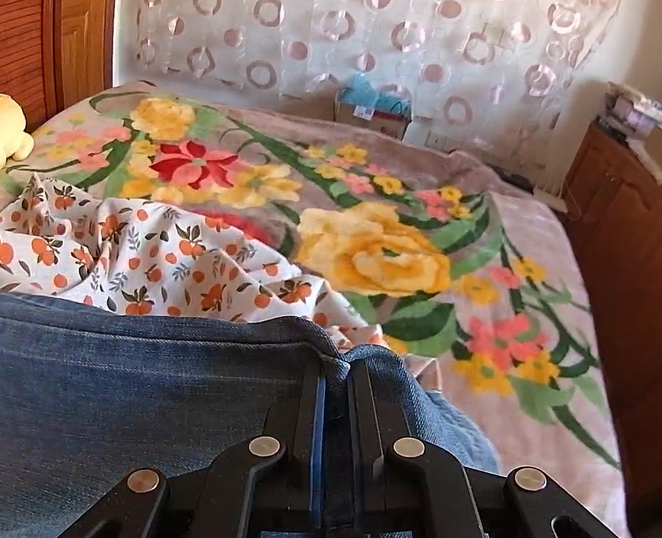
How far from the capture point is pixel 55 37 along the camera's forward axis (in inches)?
35.34

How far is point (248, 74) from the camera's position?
1.757 metres

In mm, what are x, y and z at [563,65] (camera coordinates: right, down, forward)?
(985, -871, 1343)

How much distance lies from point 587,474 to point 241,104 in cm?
197.8

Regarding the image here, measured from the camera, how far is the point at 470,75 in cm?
152.3

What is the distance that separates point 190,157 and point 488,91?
4.261ft

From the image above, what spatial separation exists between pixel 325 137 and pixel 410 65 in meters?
0.798

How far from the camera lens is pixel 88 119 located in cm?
92.0

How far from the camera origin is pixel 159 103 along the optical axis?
106.2 cm

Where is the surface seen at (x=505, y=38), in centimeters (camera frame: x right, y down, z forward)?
(73.2, -97.3, 137.7)

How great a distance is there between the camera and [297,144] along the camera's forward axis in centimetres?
104.7

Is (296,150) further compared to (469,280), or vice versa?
(296,150)

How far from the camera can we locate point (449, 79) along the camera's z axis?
5.129ft

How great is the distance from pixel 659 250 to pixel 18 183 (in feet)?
5.585

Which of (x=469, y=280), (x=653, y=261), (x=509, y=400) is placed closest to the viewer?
(x=509, y=400)

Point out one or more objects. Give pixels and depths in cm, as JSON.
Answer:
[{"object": "big floral blanket", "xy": [370, 252], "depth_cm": 76.6}]

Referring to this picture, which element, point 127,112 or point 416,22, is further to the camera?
point 416,22

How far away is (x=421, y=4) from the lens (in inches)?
55.57
